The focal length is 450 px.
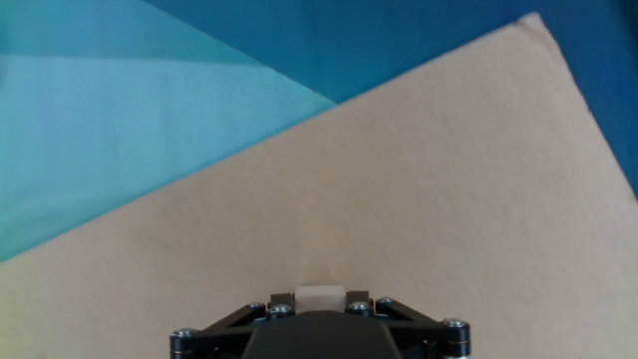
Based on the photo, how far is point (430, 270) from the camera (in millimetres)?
300

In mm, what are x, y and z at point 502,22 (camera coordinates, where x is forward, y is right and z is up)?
(315, 125, 114)

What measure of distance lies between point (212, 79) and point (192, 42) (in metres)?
0.029

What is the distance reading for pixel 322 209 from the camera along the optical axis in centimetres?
30.1

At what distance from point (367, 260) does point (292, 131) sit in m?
0.100

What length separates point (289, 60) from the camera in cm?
31.0

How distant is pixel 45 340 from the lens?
0.291 m

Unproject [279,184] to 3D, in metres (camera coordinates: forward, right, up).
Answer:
(0.302, -0.029, 0.001)

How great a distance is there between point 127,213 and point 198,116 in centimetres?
8.0

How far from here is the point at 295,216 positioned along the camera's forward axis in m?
0.300

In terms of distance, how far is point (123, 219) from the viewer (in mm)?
298

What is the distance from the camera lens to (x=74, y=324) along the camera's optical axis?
292 mm

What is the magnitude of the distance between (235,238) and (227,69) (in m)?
0.115

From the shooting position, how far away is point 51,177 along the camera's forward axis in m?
0.300

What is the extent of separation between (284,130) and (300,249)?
0.268 feet

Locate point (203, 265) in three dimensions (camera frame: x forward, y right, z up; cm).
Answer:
(29.7, -7.8, -5.2)

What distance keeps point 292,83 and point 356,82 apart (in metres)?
0.044

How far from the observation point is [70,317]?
292 mm
